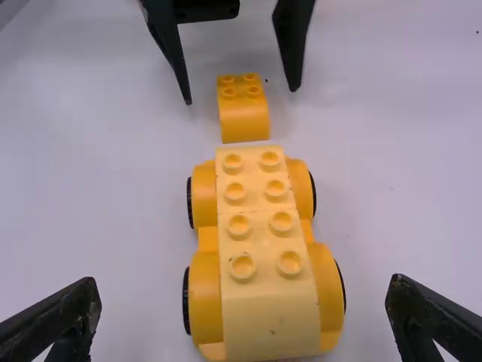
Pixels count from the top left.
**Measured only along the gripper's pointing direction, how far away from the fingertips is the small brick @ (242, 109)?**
11.9cm

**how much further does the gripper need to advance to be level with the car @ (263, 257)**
1.2cm

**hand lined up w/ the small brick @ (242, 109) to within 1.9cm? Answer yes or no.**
No

